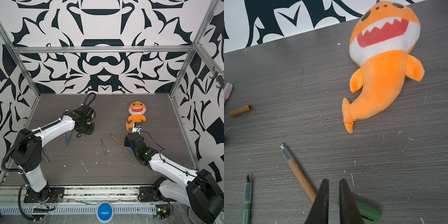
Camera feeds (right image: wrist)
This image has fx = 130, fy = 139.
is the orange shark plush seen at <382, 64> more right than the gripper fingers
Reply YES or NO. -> YES
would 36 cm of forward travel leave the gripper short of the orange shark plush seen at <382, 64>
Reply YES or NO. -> NO
